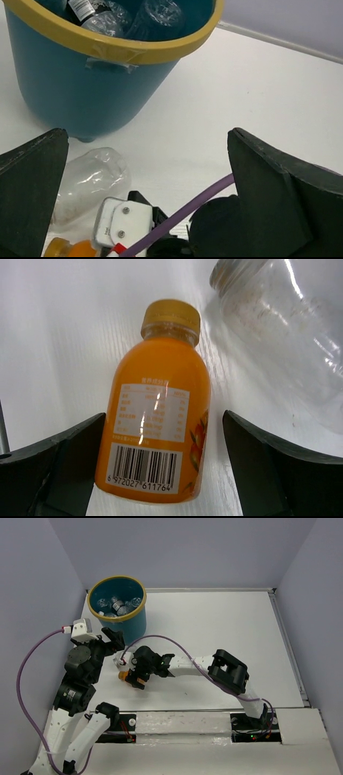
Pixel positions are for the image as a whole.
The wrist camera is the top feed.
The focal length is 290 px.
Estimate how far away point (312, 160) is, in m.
0.63
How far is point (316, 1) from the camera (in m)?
0.73
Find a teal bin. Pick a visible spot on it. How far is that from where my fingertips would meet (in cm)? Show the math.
Where the fingertips would meet: pixel (147, 131), depth ≈ 14.9 cm
Teal bin: pixel (69, 89), depth ≈ 32.3 cm
Ahead = object depth - fingertip depth = 32.3 - 14.9 = 17.4 cm
Right of the fingertips ≈ -9.4 cm
Down from the fingertips ≈ -2.9 cm
Straight-line distance = sqrt(ahead^2 + right^2 + down^2) = sqrt(17.4^2 + (-9.4)^2 + (-2.9)^2) = 20.0 cm
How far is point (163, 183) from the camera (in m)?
0.48
